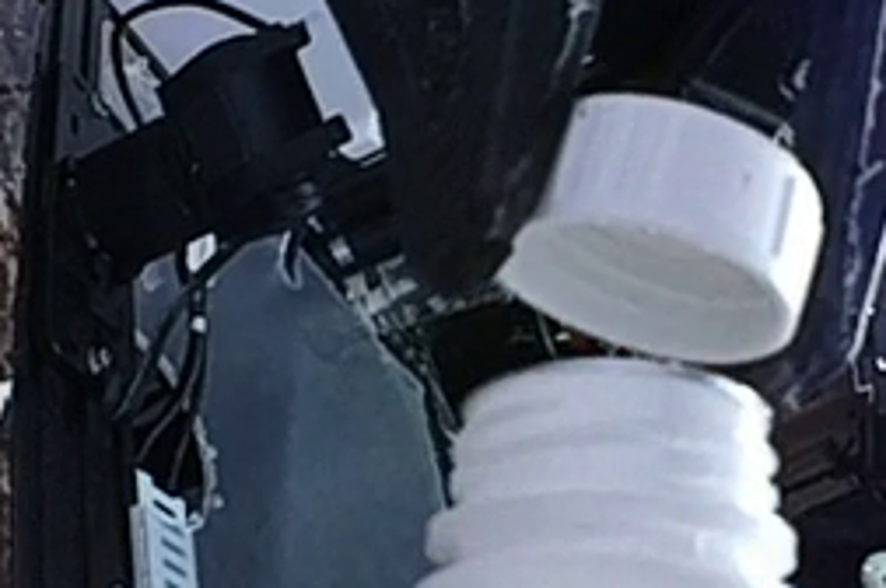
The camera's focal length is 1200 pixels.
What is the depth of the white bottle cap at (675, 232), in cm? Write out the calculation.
Actual size ~ 2.4 cm
Edge pixels: (552, 180), (807, 289)
Apparent size = sqrt((807 - 552)**2 + (289 - 180)**2) = 277 px
Depth = focal length * actual size / apparent size = 1200 * 2.4 / 277 = 10.4 cm
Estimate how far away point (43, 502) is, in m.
0.439
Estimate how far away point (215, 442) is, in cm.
61.0
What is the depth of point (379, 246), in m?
0.938
